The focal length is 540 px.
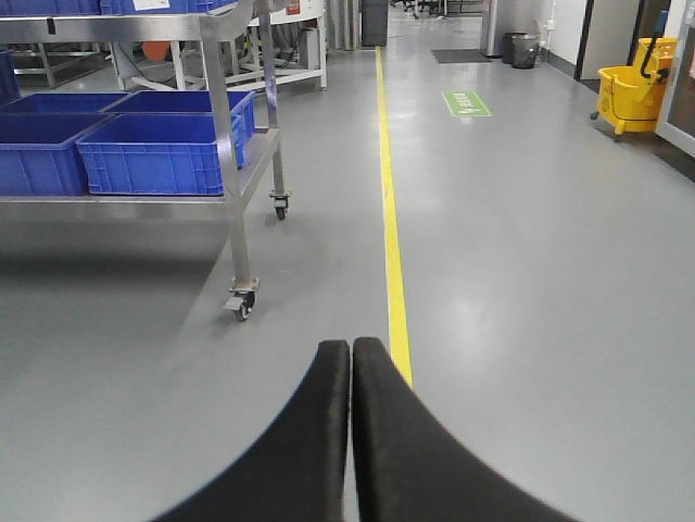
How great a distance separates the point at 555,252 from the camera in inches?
79.33

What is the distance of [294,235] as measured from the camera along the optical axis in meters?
2.194

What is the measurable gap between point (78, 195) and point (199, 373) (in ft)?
2.183

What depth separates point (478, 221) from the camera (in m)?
2.274

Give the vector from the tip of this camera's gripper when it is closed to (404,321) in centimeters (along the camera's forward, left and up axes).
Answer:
(154.7, -17.3, -20.6)

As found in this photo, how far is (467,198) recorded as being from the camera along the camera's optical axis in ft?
8.141

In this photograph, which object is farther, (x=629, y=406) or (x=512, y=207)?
(x=512, y=207)

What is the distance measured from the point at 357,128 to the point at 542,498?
2.737 meters

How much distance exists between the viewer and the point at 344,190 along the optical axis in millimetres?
2592

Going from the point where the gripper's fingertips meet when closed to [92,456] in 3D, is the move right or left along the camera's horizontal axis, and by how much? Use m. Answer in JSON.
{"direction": "left", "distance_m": 0.586}

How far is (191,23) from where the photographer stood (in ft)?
4.283

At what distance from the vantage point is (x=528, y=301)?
1.741 meters

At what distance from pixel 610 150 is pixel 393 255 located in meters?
1.713

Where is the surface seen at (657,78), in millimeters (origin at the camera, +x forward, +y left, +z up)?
(2878, -1633, 880)

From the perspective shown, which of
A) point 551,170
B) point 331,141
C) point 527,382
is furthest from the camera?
point 331,141

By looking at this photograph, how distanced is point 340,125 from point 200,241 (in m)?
1.690

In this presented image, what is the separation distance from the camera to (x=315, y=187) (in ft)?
8.666

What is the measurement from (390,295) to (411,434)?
1729 millimetres

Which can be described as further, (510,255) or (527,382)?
(510,255)

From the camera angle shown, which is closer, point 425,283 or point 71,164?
point 71,164

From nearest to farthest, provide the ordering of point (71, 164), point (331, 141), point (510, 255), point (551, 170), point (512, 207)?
point (71, 164), point (510, 255), point (512, 207), point (551, 170), point (331, 141)

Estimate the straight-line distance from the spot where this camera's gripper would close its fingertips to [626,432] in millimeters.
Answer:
1377

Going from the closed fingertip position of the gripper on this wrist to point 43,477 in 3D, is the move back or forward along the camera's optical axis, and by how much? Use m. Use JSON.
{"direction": "forward", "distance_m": 1.076}

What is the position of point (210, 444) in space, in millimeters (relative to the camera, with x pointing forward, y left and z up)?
(1265, 322, -464)

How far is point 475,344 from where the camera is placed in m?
1.557

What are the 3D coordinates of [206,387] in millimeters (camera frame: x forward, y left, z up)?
(1430, 374, -377)

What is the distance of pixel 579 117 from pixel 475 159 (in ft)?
3.750
